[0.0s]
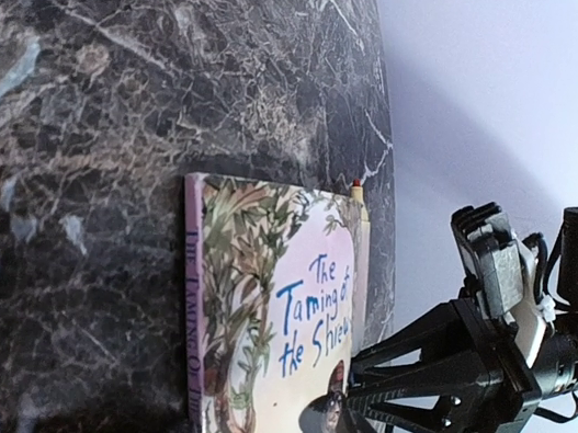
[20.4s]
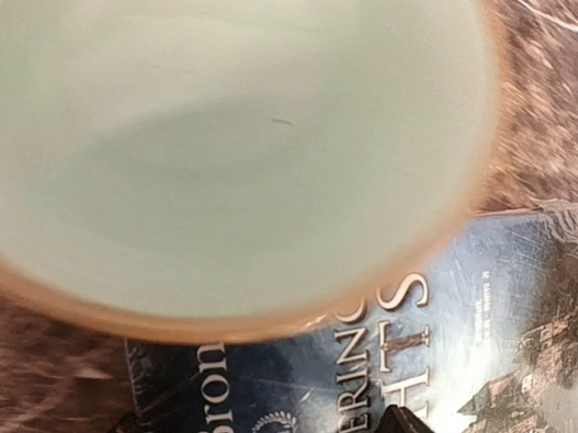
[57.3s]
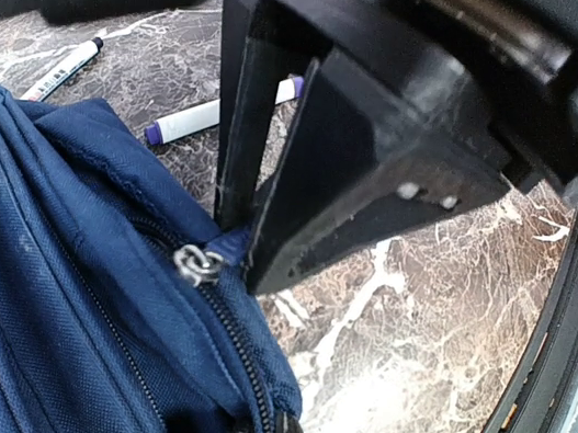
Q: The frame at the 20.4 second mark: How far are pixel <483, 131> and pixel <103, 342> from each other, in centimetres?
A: 16.5
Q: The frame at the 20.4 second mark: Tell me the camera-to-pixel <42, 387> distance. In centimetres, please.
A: 8.6
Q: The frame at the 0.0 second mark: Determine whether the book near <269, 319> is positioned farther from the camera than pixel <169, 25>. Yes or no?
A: yes
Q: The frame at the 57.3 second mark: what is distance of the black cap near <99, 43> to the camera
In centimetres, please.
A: 20.7
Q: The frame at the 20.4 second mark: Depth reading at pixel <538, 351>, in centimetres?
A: 11.9
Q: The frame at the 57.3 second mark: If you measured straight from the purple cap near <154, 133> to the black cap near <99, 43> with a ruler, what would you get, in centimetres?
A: 9.5
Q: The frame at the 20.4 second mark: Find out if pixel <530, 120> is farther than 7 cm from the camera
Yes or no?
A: yes
